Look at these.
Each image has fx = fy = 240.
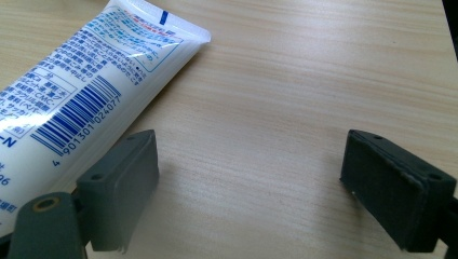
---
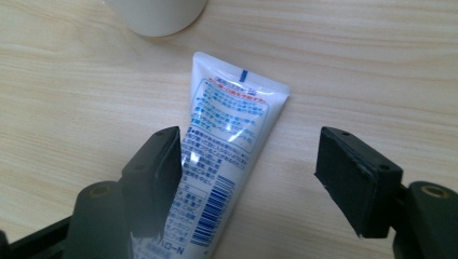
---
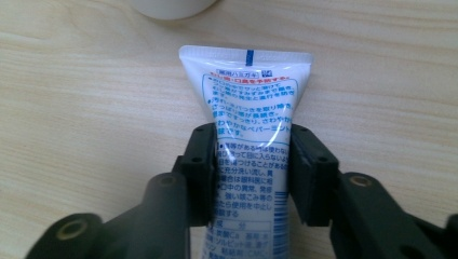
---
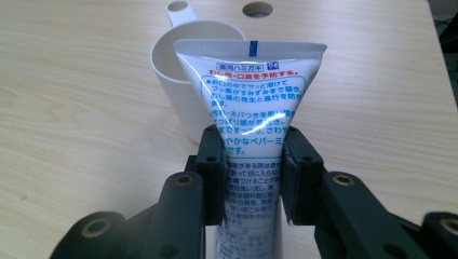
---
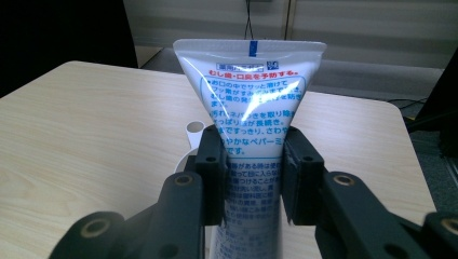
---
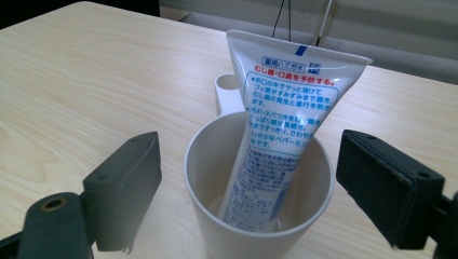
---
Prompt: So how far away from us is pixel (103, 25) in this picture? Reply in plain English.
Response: Maybe 45.8 centimeters.

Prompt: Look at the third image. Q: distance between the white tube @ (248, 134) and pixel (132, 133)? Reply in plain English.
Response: It's about 7.6 centimeters.

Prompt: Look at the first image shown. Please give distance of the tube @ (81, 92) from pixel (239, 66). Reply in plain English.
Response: approx 8.2 centimeters

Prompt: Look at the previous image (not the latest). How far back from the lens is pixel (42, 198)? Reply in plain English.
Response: The depth is 32.0 centimeters.

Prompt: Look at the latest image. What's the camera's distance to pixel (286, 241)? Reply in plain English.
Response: 10.5 centimeters, roughly.

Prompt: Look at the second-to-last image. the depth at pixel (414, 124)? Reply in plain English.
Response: I'd say 110.6 centimeters.

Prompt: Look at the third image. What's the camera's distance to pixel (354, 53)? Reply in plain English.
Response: 12.3 centimeters, roughly.

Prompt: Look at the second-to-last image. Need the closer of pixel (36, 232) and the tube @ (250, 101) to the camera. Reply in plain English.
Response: Closer: the tube @ (250, 101)

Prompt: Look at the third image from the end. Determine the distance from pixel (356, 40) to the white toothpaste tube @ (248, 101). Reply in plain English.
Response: Around 30.8 centimeters.

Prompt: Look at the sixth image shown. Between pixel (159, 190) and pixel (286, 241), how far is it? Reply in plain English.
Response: Approximately 14.4 centimeters.

